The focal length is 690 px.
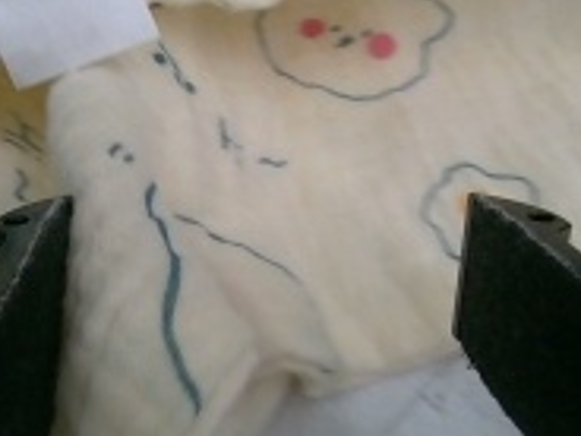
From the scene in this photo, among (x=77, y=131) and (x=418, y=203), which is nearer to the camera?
(x=77, y=131)

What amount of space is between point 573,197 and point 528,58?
0.05 metres

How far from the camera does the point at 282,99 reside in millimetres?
184

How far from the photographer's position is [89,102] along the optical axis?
0.434 ft

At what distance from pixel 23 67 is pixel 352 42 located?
9.7cm

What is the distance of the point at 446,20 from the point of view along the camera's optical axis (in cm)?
20.6

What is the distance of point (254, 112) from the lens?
0.18 metres

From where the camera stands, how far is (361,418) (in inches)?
5.58

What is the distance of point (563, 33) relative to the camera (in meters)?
0.21

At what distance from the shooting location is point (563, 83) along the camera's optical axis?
0.20m

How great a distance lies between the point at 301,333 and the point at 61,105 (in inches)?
2.66

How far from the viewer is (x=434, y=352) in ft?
0.49

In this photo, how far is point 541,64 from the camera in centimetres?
20.1

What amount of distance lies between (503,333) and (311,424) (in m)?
0.06

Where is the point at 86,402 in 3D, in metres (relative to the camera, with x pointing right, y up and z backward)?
(-0.028, -0.026, -0.092)

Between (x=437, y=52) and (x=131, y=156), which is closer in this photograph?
(x=131, y=156)

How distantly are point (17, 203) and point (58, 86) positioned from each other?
0.03 m

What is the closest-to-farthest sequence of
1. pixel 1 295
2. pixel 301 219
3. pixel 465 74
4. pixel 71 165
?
pixel 1 295
pixel 71 165
pixel 301 219
pixel 465 74

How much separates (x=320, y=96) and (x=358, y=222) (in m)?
0.04

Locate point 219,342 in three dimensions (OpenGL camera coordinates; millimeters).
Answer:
(-11, -18, -101)

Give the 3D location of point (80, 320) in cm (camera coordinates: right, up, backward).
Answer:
(-3.0, -1.5, -9.6)

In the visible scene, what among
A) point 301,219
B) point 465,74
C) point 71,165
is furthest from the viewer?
point 465,74

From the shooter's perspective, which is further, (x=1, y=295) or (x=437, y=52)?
(x=437, y=52)
